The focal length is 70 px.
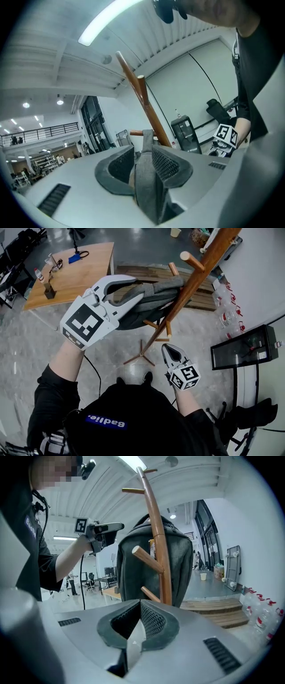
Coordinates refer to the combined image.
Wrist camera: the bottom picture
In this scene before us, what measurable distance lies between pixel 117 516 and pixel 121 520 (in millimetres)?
261

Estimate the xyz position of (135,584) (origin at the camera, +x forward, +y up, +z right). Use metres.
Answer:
(0.240, -0.059, -0.027)

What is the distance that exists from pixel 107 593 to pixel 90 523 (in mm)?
1237

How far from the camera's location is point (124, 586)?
25.2 centimetres

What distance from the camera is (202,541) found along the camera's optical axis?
3891mm

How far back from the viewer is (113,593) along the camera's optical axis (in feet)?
3.70

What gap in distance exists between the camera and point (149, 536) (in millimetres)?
202

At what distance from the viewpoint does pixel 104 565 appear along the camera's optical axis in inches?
149.89

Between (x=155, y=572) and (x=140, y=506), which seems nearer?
(x=155, y=572)

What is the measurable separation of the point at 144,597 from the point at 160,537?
0.21 m

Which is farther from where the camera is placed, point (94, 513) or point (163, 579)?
point (94, 513)

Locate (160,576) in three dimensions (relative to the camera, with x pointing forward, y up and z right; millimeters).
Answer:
(168, -22, 47)

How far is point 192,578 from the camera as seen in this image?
280.7cm

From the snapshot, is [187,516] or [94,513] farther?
[187,516]

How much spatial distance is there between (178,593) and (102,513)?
2.58 metres

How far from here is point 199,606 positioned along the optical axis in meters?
1.02

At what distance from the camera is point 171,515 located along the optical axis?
4343 mm
